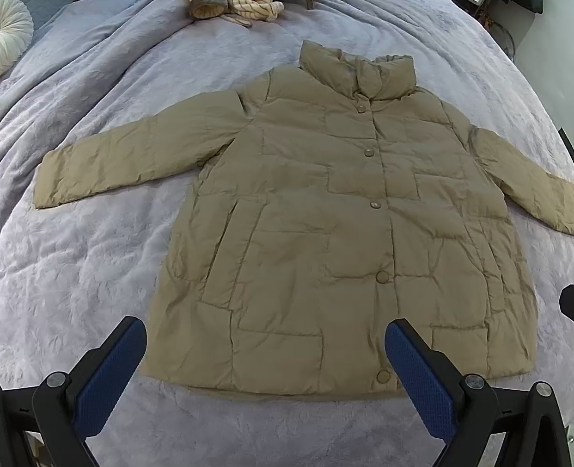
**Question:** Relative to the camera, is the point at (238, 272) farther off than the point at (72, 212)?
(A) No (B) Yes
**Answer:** (A) No

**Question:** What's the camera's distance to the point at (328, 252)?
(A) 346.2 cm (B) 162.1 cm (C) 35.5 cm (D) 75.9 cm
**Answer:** (C) 35.5 cm

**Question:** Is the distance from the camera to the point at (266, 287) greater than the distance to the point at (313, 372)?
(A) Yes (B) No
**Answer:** (A) Yes

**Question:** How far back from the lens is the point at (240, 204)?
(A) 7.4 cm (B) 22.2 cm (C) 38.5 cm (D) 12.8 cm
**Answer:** (C) 38.5 cm

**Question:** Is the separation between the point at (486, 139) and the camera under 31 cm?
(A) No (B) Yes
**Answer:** (A) No

